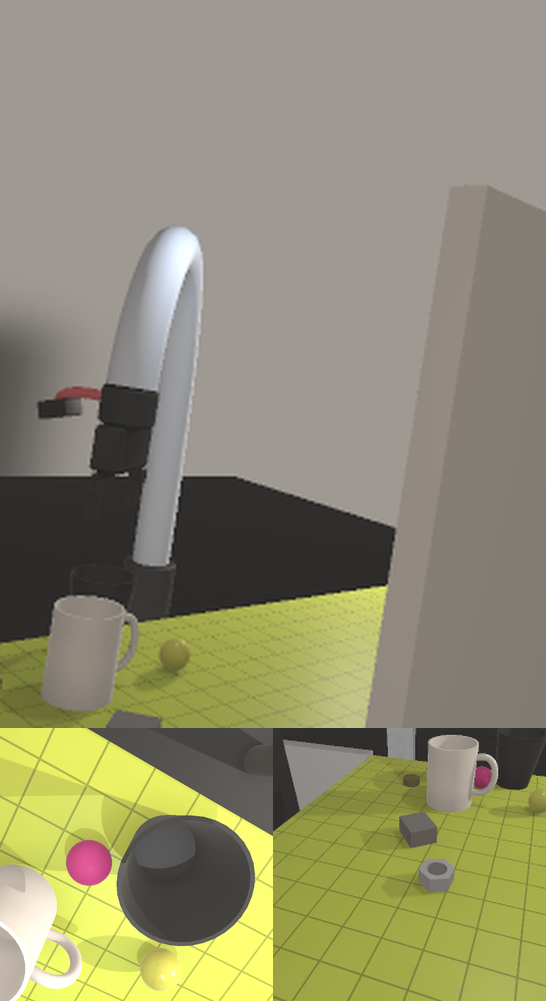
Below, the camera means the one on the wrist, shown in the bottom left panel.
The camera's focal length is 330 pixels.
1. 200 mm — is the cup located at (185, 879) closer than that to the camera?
No.
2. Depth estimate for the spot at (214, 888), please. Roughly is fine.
254 mm.
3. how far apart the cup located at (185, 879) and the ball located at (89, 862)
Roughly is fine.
89 mm.
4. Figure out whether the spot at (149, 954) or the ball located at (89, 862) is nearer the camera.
The ball located at (89, 862).
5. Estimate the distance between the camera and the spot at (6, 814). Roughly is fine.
287 mm.
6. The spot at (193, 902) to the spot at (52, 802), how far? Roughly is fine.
148 mm.
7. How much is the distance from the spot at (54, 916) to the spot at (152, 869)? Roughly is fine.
102 mm.
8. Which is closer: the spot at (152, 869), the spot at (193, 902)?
The spot at (193, 902).
